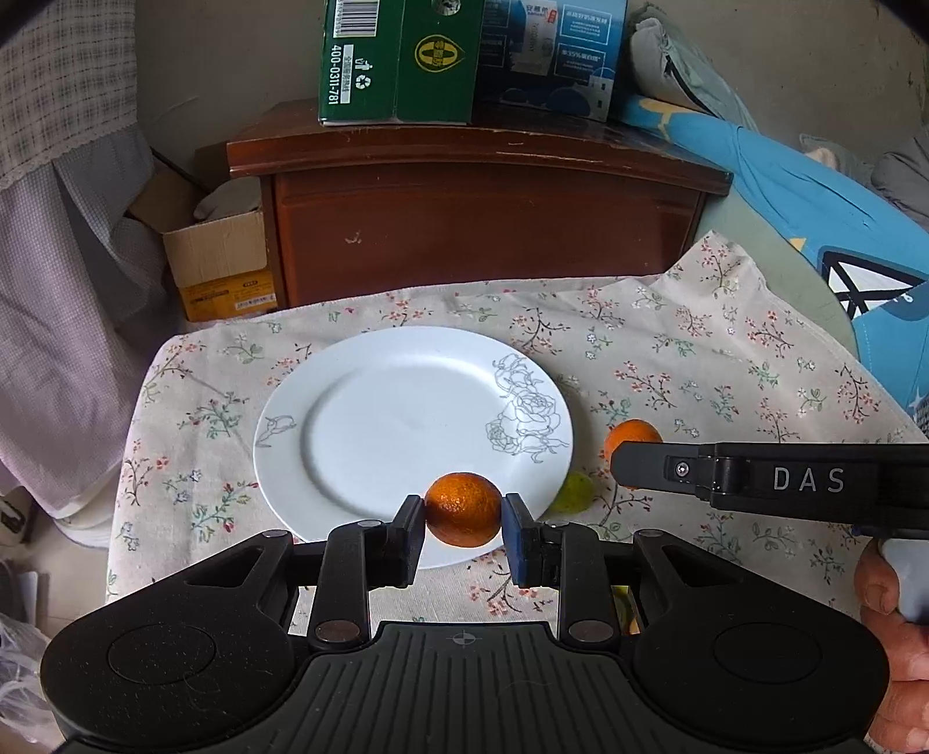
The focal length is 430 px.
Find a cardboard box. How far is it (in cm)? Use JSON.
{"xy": [398, 61], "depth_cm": 23.8}
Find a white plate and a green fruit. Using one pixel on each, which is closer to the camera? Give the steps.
White plate: at (385, 412), depth ≈ 29.9 cm
Green fruit: at (575, 496), depth ≈ 24.8 cm
Depths: 24.8 < 29.9
Answer: green fruit
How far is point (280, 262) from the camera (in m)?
0.34
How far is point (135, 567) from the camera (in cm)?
18.8
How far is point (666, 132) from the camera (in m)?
0.45
